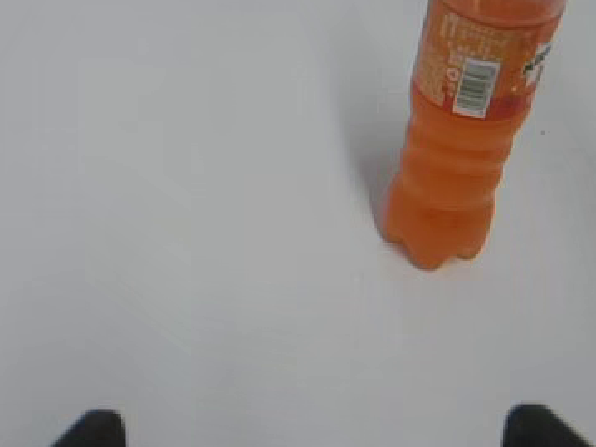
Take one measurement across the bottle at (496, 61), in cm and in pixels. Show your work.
Real size ≈ 5.0 cm
Edges: (421, 45), (541, 71)
Apparent size = √((541 − 421)² + (71 − 45)²) = 123 px
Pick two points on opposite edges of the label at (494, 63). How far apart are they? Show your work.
Real size ≈ 4.9 cm
Edges: (421, 47), (539, 73)
Apparent size = √((539 − 421)² + (73 − 47)²) = 121 px
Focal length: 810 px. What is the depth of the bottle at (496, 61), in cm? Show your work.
Depth = focal length × real size ÷ apparent size = 810 × 5.0 ÷ 123 = 32.9 cm
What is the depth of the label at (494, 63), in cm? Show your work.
Depth = focal length × real size ÷ apparent size = 810 × 4.9 ÷ 121 = 32.8 cm
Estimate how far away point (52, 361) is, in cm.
35.9
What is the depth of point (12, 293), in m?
0.383
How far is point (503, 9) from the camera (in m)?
0.309
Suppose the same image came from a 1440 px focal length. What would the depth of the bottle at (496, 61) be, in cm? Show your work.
Depth = focal length × real size ÷ apparent size = 1440 × 5.0 ÷ 123 = 58.5 cm
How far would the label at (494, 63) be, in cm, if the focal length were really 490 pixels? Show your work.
Depth = focal length × real size ÷ apparent size = 490 × 4.9 ÷ 121 = 19.8 cm
